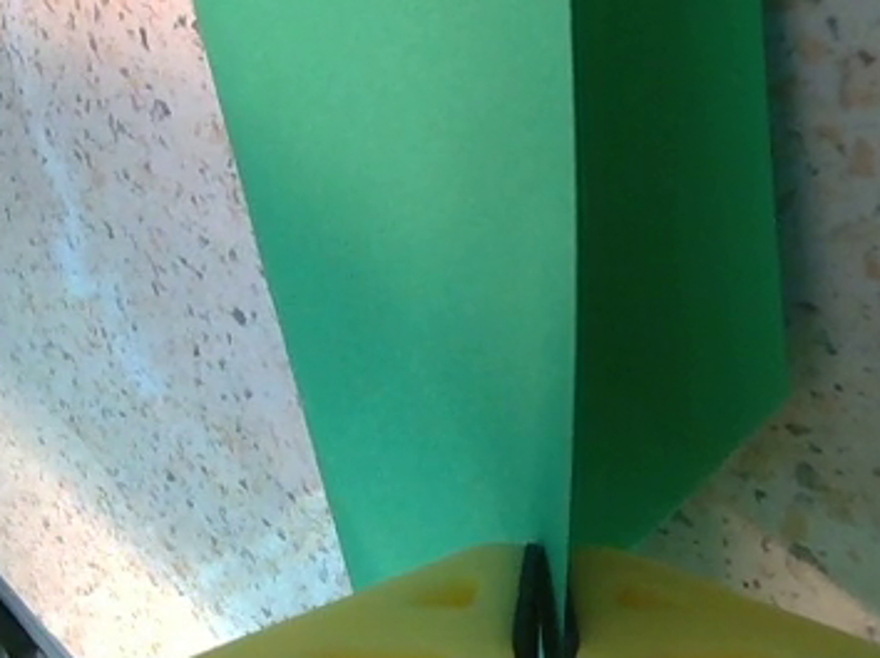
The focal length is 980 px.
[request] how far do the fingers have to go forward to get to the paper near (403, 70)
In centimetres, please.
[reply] approx. 2.9 cm
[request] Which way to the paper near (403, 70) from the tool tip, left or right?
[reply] left
